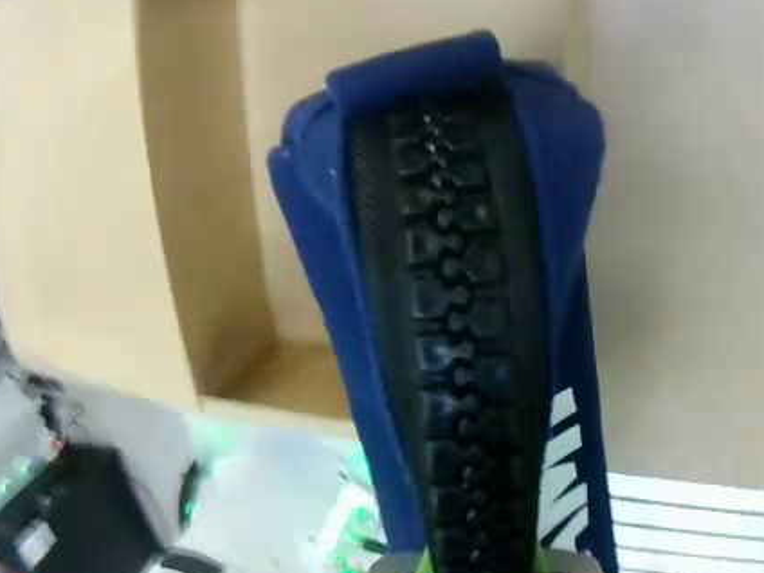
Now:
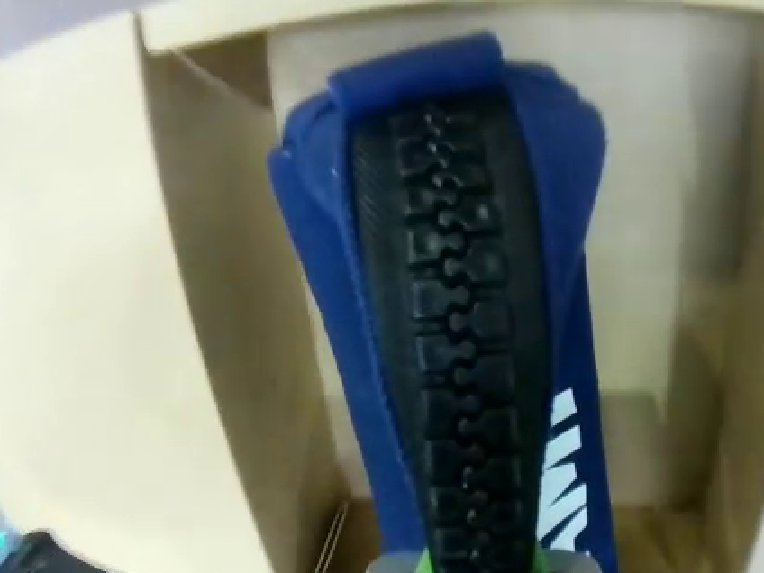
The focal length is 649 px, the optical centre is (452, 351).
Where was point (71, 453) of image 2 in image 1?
[62, 266]
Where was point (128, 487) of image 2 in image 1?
[98, 289]
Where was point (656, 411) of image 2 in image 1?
hidden
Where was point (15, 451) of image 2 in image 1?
[24, 274]
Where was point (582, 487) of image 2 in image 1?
on the gripper
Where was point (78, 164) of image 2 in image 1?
[90, 35]
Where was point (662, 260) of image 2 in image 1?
hidden
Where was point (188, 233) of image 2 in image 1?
[154, 80]
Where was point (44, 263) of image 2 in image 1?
[61, 109]
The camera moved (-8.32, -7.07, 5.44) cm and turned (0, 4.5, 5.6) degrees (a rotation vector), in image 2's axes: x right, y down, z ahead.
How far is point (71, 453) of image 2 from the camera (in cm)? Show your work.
Match in image 1: (62, 266)
Lens distortion: too large to triangulate
Depth by eye ≈ 25.2 cm
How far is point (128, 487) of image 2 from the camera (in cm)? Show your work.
Match in image 1: (98, 289)
Lens distortion: too large to triangulate
Depth by eye ≈ 24.6 cm
